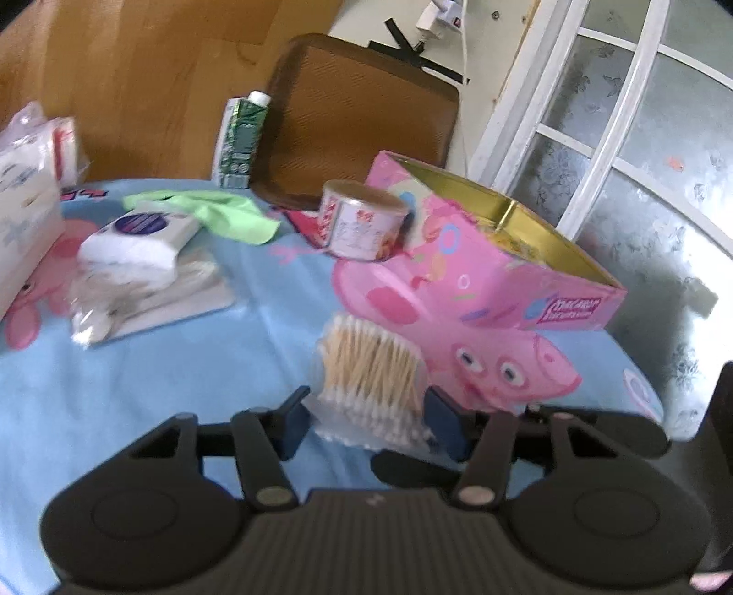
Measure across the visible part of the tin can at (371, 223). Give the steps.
Physical size ≈ 7.2 cm
Opposite edges: (319, 214), (400, 229)
Size in the image = √((400 - 319)² + (229 - 214)²) = 82 px
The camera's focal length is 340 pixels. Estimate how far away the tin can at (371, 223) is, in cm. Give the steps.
Distance = focal length · physical size / size in the image = 340 · 7.2 / 82 = 29.9 cm
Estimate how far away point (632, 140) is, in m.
0.38
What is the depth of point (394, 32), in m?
0.38
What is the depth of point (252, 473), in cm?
6.7
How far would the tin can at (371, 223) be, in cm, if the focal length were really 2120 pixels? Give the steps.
Distance = focal length · physical size / size in the image = 2120 · 7.2 / 82 = 186.1 cm
